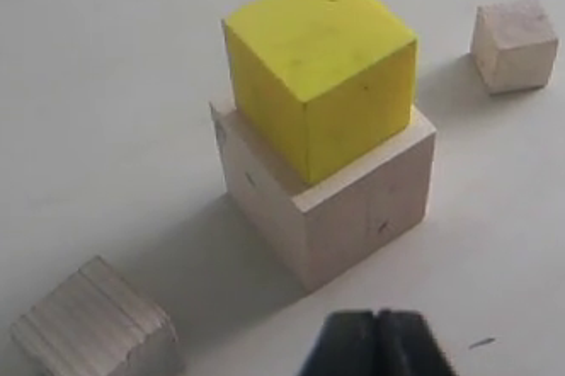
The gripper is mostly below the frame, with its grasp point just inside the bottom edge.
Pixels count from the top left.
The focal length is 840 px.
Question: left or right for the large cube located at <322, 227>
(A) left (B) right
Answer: A

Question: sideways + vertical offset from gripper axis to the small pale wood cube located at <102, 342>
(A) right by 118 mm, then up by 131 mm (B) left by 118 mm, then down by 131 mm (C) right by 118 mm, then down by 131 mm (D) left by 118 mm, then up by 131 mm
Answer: B

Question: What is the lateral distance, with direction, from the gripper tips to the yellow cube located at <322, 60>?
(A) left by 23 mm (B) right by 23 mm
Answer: A

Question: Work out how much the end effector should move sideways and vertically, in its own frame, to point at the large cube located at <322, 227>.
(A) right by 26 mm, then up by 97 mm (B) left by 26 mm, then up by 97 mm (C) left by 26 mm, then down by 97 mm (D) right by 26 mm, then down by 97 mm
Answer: C

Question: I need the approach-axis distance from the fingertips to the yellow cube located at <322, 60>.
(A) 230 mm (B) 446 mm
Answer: A

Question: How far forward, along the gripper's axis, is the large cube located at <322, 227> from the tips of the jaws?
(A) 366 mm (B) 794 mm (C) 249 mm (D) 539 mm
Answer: C

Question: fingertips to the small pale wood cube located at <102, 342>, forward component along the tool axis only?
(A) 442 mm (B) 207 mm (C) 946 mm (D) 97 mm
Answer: B

